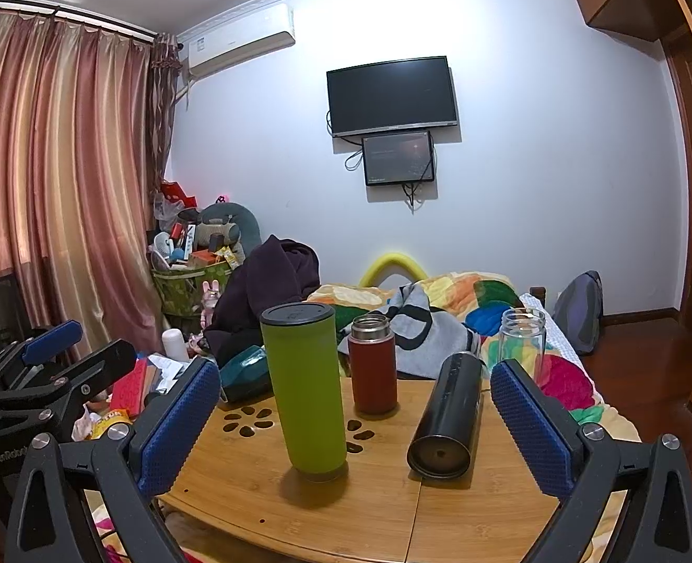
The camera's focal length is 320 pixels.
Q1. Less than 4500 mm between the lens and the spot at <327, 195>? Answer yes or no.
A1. yes

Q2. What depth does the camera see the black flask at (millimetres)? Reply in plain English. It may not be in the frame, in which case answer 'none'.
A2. Maybe 292 mm.

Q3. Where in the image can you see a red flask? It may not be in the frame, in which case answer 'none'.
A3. <373, 365>

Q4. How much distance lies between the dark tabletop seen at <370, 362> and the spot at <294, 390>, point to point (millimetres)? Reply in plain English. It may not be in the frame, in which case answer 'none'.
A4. none

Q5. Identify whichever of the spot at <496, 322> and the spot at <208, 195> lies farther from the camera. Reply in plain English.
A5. I think the spot at <208, 195>.

